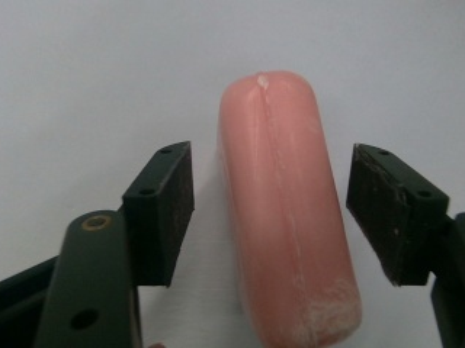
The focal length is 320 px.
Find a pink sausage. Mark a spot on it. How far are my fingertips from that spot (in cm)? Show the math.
Where the fingertips would meet: pixel (265, 160), depth ≈ 10.8 cm
Pink sausage: pixel (301, 297), depth ≈ 8.0 cm
Forward = object depth - fingertip depth = 8.0 - 10.8 = -2.8 cm
Right of the fingertips ≈ 0.8 cm
Down from the fingertips ≈ 3.6 cm
Straight-line distance = sqrt(forward^2 + right^2 + down^2) = sqrt((-2.8)^2 + 0.8^2 + 3.6^2) = 4.6 cm
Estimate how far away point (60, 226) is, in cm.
12.7
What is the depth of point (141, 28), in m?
0.15
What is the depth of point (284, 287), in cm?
8.1
